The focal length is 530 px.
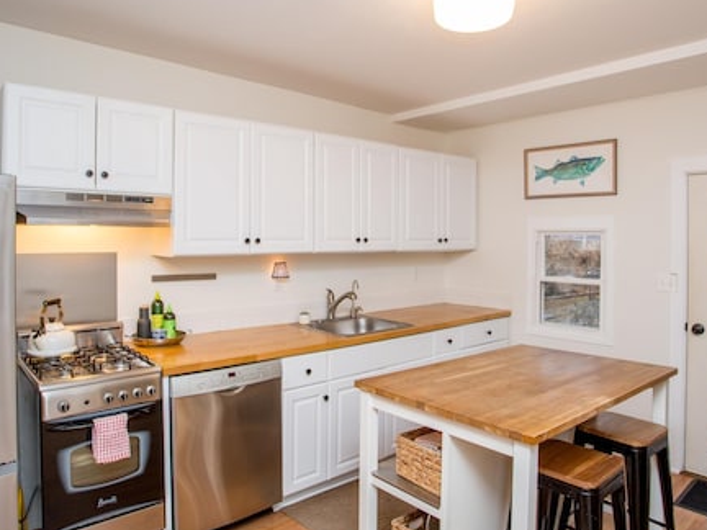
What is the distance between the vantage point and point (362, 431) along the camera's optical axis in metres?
2.23

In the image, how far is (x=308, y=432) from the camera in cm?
297

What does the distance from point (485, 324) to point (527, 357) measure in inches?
56.5

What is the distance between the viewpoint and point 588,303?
3930 mm

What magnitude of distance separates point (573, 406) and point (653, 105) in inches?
98.1

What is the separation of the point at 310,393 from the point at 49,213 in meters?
1.60

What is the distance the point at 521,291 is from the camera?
4244 mm

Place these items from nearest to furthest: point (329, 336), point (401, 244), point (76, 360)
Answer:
1. point (76, 360)
2. point (329, 336)
3. point (401, 244)

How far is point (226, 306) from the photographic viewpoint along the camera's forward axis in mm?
3331

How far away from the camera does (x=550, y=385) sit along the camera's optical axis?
2222 millimetres

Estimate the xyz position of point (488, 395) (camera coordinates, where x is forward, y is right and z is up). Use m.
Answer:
(2.07, 0.52, -0.50)

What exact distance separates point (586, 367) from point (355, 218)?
1.74 meters

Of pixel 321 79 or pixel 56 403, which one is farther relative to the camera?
pixel 321 79

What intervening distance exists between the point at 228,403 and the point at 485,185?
2.89 m

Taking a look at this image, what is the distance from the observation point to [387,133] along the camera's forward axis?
4.28m

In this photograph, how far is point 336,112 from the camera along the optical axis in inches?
154

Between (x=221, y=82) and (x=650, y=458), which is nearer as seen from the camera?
(x=650, y=458)

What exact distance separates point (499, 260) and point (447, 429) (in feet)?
8.80

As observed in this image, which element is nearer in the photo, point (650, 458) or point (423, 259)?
point (650, 458)

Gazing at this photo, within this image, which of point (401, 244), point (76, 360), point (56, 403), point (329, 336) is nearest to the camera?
point (56, 403)

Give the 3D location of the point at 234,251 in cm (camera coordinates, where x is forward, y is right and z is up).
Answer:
(299, -68, 8)

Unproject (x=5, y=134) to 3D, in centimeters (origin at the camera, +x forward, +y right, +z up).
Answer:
(223, -151, 57)

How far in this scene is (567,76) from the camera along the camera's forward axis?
3212 mm
